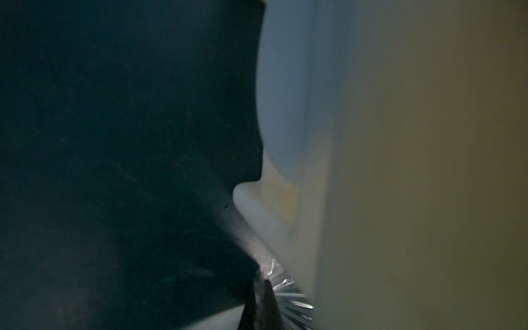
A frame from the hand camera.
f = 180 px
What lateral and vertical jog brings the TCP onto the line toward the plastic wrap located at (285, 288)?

Right 1.3 cm, down 0.7 cm

